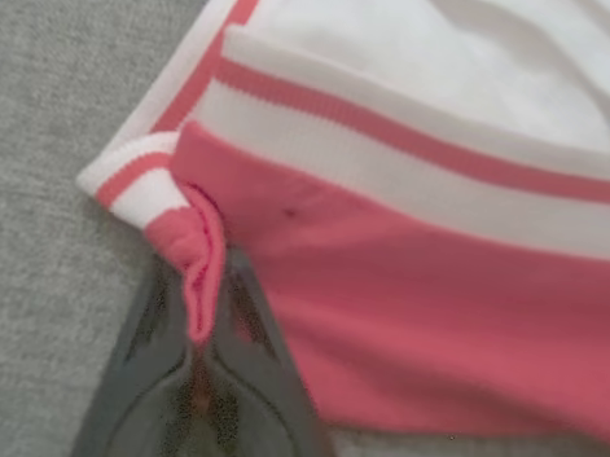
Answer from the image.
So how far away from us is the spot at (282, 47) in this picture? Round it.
Roughly 10 cm.

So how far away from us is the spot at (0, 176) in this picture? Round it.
Roughly 10 cm.

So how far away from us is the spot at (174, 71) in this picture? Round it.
Roughly 11 cm.

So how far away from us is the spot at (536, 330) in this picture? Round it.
Roughly 11 cm.

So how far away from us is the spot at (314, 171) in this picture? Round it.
Roughly 10 cm.

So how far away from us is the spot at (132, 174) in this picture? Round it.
Roughly 10 cm.

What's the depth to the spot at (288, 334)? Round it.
Roughly 10 cm.

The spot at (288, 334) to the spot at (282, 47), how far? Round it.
Roughly 5 cm.

